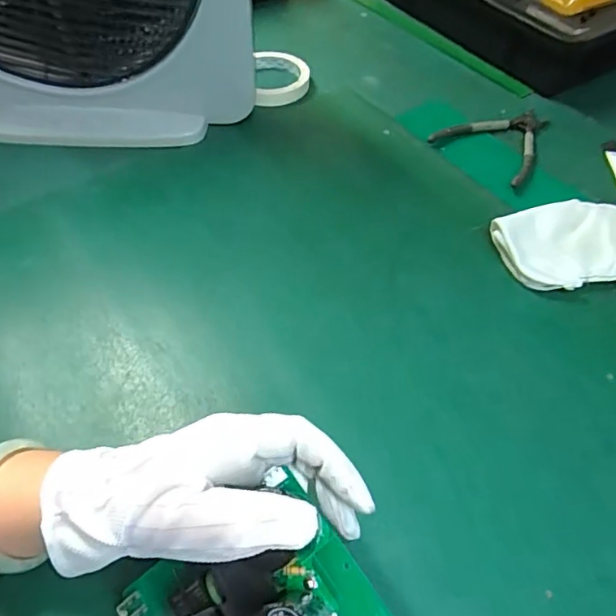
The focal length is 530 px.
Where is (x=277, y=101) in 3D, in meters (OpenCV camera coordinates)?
(-0.035, -0.240, 0.609)

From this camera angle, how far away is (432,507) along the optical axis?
33.6 cm

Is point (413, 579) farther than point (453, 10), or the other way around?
point (453, 10)

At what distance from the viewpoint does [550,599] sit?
300 millimetres

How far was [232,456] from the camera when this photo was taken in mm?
249

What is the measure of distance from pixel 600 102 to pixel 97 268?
1.990ft

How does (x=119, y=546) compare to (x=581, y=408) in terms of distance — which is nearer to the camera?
(x=119, y=546)

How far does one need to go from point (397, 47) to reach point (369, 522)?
629 millimetres

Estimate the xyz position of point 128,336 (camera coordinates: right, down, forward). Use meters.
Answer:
(-0.141, 0.023, 0.415)

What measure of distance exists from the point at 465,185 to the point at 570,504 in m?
0.32

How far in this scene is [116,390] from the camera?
1.250ft

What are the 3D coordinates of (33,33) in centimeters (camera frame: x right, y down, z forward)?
(-25.8, -25.8, 49.4)

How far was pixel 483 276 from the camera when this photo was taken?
459 millimetres

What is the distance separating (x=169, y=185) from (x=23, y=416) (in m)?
0.26

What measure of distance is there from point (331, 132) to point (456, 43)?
270 millimetres

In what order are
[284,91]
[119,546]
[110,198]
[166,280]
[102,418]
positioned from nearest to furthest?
[119,546] → [102,418] → [166,280] → [110,198] → [284,91]

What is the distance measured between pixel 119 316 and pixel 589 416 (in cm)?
36.6

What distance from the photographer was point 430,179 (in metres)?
0.53

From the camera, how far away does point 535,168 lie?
550 millimetres

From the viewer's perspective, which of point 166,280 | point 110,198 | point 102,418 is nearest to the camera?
point 102,418

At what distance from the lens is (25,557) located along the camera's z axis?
282 millimetres

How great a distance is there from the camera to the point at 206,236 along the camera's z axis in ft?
1.56

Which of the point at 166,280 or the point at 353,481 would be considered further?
the point at 166,280
